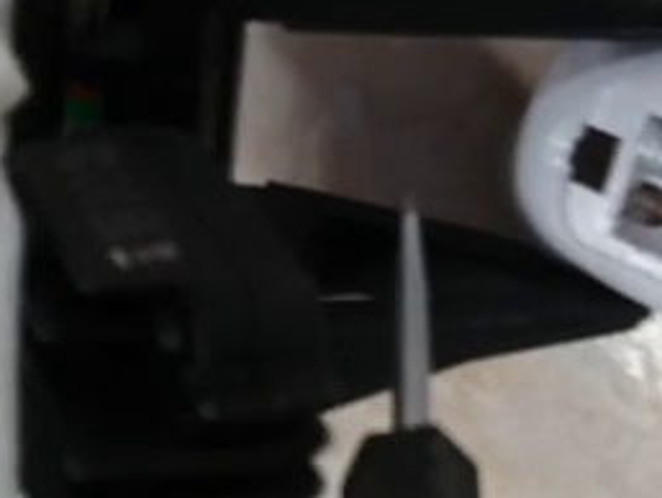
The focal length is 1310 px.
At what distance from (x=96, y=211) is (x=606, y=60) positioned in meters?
0.11

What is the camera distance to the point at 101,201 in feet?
0.42

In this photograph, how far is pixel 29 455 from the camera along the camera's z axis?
0.12 m

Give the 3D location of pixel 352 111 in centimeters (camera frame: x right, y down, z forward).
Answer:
(0.4, -2.8, 26.5)

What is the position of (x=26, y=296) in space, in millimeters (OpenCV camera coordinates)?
(-28, 5, 121)

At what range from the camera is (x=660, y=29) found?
197mm

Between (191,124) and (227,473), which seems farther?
(191,124)

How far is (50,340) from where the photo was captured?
0.385ft

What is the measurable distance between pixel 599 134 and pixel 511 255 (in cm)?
2.9

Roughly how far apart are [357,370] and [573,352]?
55 millimetres

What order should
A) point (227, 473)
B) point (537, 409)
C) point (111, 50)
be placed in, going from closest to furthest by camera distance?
point (227, 473), point (111, 50), point (537, 409)

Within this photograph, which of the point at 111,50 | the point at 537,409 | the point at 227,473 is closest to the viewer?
the point at 227,473

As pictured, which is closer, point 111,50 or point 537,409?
point 111,50

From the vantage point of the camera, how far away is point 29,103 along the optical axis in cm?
18.4

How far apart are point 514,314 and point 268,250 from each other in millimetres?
96

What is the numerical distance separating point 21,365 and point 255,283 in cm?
2.5

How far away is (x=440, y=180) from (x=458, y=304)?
4.9 centimetres

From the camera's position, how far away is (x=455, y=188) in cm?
25.2

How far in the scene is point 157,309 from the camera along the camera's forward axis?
0.12 meters

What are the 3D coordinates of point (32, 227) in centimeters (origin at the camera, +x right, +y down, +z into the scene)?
(-2.8, -0.2, 12.4)

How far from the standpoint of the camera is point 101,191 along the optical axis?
0.422ft

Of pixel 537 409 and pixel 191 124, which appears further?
pixel 537 409

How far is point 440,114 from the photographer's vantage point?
0.826ft
